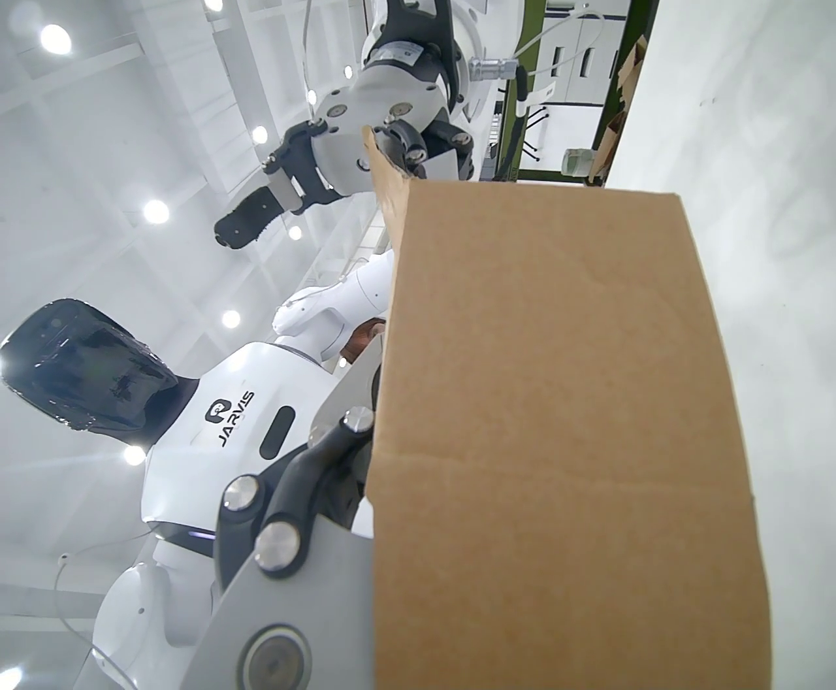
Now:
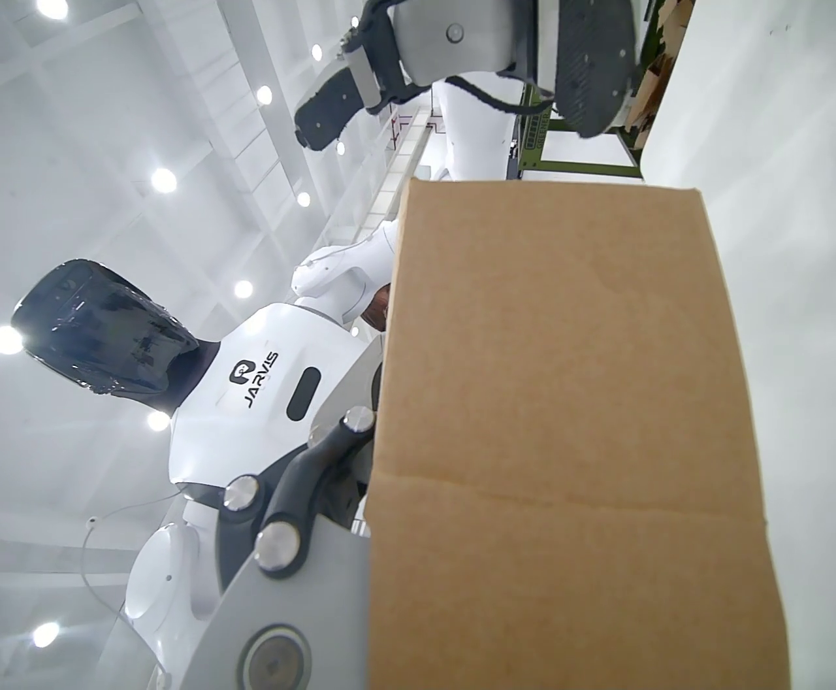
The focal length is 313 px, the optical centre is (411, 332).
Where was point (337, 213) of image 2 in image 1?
[327, 247]
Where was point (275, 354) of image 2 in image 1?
[251, 393]
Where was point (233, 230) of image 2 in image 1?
[223, 261]
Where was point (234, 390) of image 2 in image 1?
[208, 429]
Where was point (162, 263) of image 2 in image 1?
[149, 293]
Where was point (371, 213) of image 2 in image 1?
[361, 247]
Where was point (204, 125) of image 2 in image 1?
[199, 161]
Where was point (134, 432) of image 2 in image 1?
[107, 470]
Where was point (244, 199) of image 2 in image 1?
hidden
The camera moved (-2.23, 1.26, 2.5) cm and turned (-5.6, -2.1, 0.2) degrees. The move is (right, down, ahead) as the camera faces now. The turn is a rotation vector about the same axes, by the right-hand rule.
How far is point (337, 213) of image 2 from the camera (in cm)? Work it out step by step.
In image 1: (327, 247)
Lens distortion: small
Without the rotation = (327, 247) rotated by (5.6, 2.1, -0.2) degrees = (336, 214)
Disparity in x = 336 − 337 = -1 px, too small to triangulate
Depth ≈ 561.0 cm
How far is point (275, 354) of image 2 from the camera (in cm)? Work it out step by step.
In image 1: (251, 393)
Lens distortion: small
Without the rotation = (251, 393) rotated by (5.6, 2.1, -0.2) degrees = (267, 361)
Disparity in x = 267 − 275 = -8 px, too small to triangulate
Depth ≈ 38.4 cm
